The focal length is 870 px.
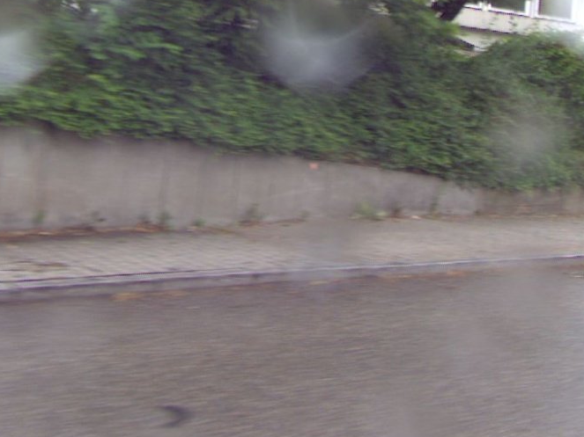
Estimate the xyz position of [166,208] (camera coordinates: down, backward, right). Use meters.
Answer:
(-0.10, -9.52, -1.38)

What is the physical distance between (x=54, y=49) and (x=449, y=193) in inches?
251

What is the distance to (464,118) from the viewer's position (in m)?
13.1

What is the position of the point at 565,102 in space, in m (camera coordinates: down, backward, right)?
(-1.87, -14.92, 4.44)

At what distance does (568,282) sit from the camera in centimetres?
826

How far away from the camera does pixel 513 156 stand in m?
13.5

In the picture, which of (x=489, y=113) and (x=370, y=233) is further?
(x=489, y=113)

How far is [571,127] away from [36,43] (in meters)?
9.79

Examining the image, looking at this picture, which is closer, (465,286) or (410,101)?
(465,286)

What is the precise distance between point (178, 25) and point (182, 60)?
38cm

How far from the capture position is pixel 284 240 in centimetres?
898

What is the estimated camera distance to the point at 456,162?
1280cm

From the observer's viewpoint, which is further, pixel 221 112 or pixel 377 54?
pixel 377 54

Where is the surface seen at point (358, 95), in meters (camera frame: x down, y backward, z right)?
(-1.62, -11.92, 0.88)

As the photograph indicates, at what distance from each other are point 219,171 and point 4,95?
9.21 ft

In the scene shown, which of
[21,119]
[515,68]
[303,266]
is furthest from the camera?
[515,68]

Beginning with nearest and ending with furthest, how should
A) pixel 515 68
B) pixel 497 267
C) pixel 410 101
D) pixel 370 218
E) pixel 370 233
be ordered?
pixel 497 267, pixel 370 233, pixel 370 218, pixel 410 101, pixel 515 68

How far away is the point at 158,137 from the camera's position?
935 cm

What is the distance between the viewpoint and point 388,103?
1236cm

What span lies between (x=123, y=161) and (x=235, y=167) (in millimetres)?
1531

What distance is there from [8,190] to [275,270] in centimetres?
282

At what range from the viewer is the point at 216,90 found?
32.9ft

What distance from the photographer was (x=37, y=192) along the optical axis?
8485 mm
